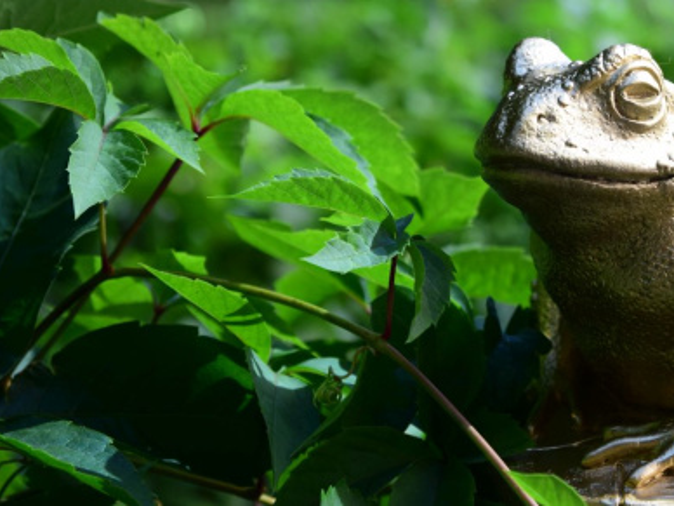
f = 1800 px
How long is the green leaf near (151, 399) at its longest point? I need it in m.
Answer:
0.100 meters, roughly.
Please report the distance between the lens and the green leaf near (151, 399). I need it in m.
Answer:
It's roughly 0.722 meters from the lens.
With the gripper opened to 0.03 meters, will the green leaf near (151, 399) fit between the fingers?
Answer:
No.
